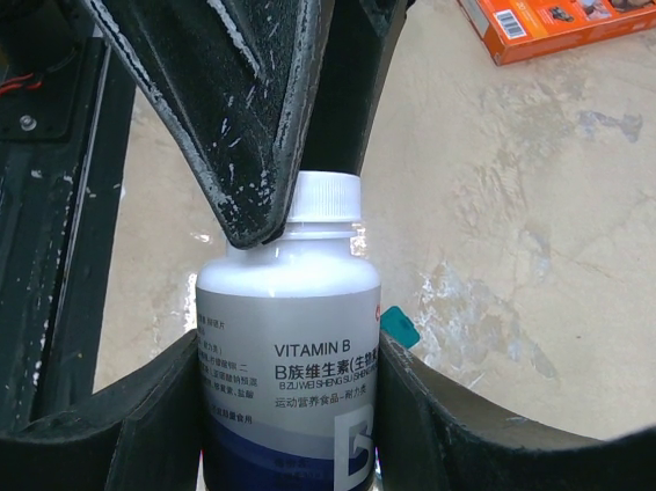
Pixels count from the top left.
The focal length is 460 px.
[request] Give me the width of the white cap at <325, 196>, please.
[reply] Maybe 1.2 cm.
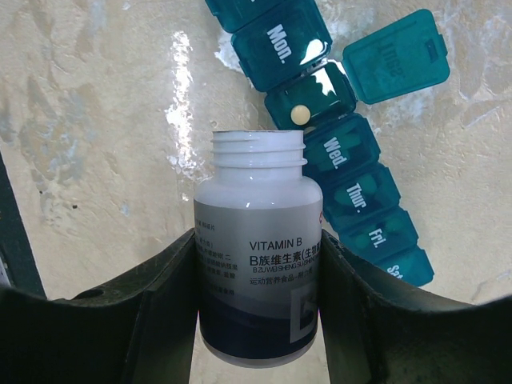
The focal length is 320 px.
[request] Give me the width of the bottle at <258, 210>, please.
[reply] Maybe 4.5 cm.
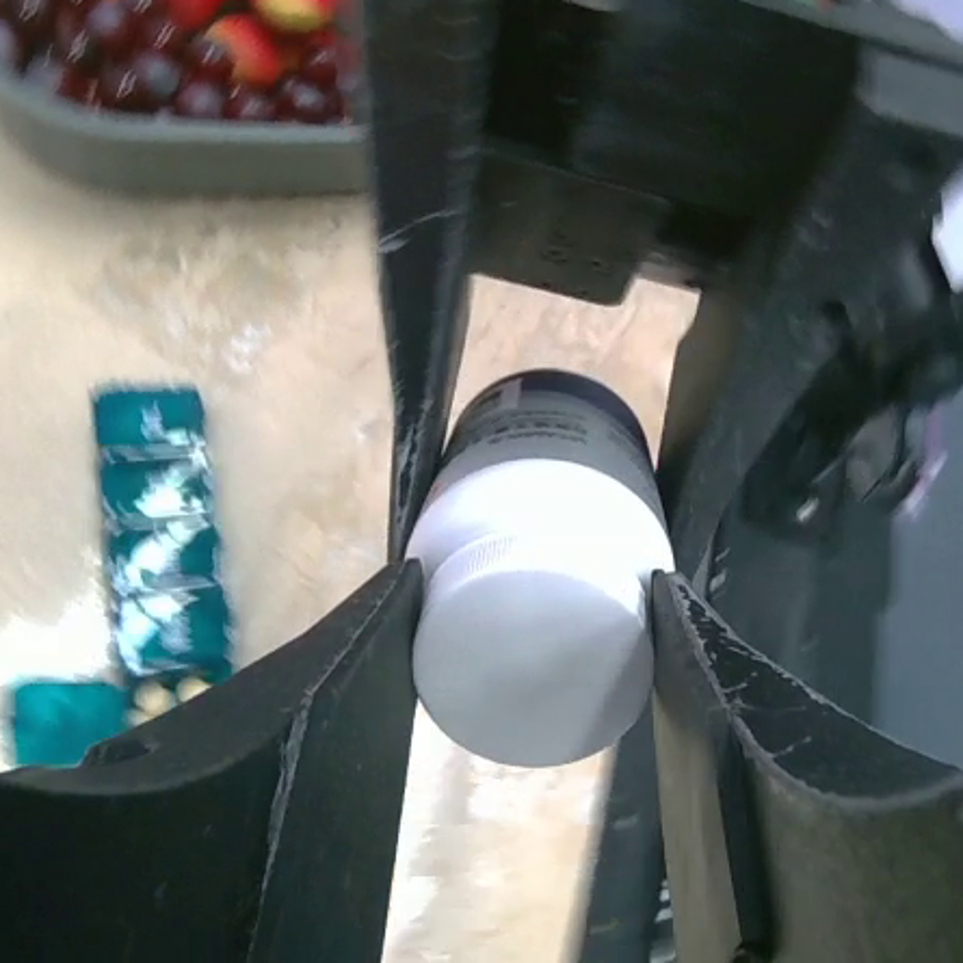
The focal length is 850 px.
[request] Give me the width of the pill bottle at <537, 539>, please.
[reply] Maybe 4.2 cm.
